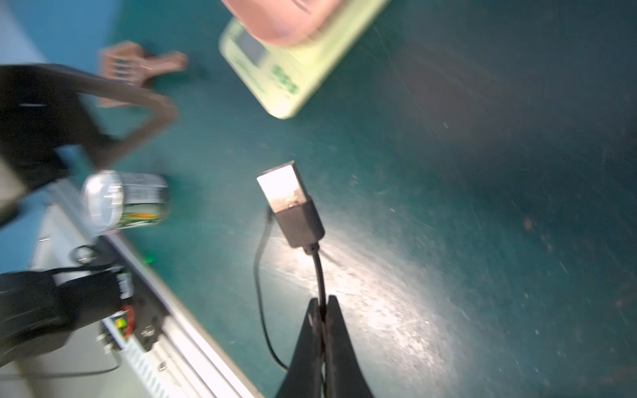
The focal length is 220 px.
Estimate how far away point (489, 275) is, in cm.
18.1
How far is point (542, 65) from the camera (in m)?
0.172
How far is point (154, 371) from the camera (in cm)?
33.0
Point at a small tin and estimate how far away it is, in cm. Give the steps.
Position in the image: (124, 198)
Edge pixels: (123, 172), (130, 227)
Size in the image = sqrt((130 - 123)^2 + (227 - 172)^2) = 55 px
Physical size ≈ 6.8 cm
Depth = focal length * physical size / size in the image = 220 * 6.8 / 55 = 27.2 cm
